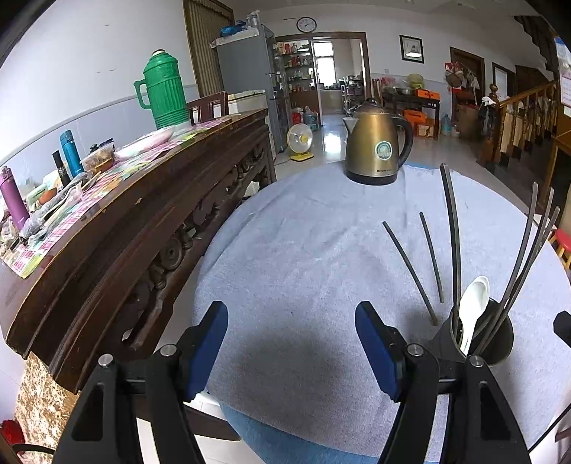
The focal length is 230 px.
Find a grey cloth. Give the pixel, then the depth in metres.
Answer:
(309,258), 0.390 metres

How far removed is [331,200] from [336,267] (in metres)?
0.226

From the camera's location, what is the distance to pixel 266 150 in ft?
2.918

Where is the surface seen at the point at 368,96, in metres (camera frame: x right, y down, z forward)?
(1.574, -2.632, 3.636)

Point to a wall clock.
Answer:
[306,24]

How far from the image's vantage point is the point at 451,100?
3.129 metres

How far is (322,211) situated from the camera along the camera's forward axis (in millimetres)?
508

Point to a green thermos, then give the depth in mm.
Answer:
[164,89], 573 mm

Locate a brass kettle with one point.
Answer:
[377, 147]

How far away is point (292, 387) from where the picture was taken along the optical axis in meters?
0.218

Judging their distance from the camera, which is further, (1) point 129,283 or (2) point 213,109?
(2) point 213,109

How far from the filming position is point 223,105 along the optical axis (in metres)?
1.136

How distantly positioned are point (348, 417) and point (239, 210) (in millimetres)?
498

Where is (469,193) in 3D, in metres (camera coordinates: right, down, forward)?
(0.535, -0.122, 0.502)

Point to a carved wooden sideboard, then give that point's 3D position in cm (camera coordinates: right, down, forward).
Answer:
(148, 221), at (-20.7, -1.8, 30.2)

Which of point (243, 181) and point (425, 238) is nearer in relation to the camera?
point (425, 238)

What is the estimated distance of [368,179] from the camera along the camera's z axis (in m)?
0.579

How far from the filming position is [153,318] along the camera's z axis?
30.1cm

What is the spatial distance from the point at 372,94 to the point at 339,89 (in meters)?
0.767

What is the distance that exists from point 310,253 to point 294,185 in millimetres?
288

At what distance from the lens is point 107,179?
0.344 m

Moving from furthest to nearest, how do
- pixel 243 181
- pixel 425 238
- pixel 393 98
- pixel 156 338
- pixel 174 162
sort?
pixel 393 98
pixel 243 181
pixel 425 238
pixel 174 162
pixel 156 338
